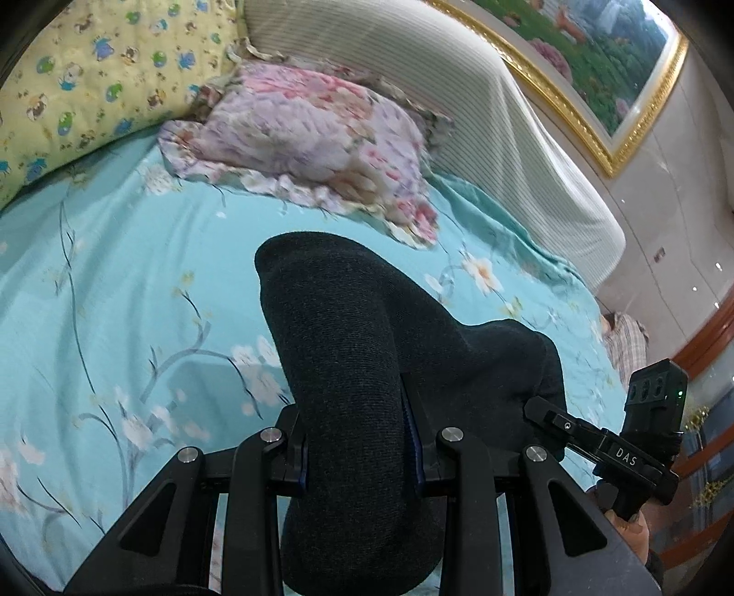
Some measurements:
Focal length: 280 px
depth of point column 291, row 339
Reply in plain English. Somewhere near 10.1 centimeters.
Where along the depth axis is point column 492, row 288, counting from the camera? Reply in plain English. About 49.2 centimeters from the camera.
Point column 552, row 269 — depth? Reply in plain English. About 62.7 centimeters from the camera.
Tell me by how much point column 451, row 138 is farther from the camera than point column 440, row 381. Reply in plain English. Depth difference is 33.4 centimeters.
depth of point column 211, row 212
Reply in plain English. Maybe 27.6 centimeters.
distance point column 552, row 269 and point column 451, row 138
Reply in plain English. Just about 43.5 centimeters.
